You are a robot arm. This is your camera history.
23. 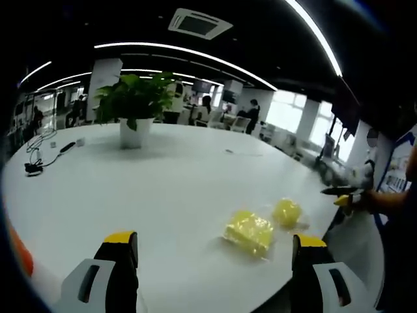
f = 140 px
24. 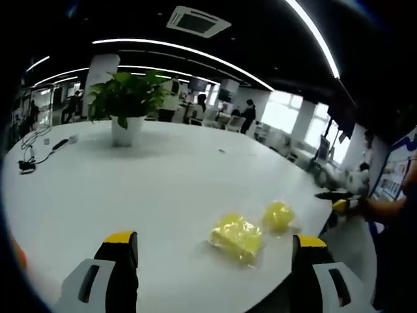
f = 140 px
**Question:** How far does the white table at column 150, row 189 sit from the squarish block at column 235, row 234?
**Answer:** 22.6 cm

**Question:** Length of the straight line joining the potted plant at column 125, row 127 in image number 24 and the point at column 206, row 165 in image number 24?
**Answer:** 34.0 cm

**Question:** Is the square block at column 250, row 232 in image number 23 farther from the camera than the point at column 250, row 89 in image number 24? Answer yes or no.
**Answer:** No

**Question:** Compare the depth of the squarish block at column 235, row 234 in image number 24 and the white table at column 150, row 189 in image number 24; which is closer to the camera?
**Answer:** The squarish block

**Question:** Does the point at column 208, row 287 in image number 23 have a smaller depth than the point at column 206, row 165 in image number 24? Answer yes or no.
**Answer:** Yes

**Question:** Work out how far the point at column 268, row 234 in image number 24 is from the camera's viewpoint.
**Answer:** 29.0 cm

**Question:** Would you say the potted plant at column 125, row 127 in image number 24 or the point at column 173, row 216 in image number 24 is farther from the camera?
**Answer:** The potted plant at column 125, row 127 in image number 24

